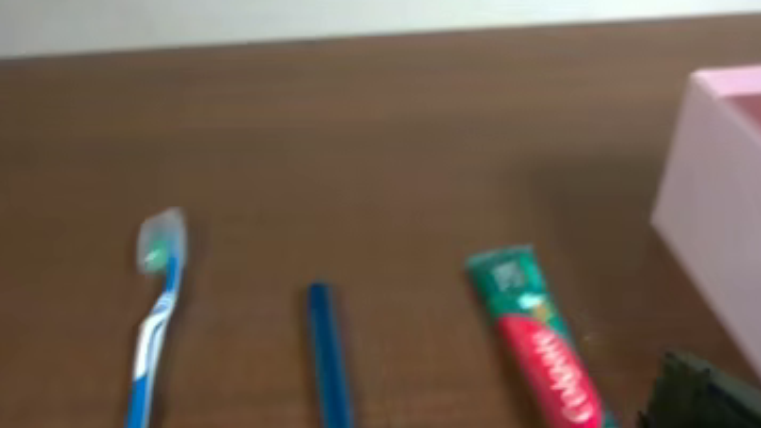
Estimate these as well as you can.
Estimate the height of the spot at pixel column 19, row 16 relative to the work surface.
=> about 3.5 cm
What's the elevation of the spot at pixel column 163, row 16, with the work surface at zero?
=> about 2.7 cm
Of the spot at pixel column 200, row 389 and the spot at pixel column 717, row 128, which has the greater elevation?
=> the spot at pixel column 717, row 128
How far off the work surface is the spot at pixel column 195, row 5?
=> about 3.5 cm
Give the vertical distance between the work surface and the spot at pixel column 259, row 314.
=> about 0.0 cm
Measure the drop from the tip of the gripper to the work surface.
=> about 17.4 cm
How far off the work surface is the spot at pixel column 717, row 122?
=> about 8.3 cm
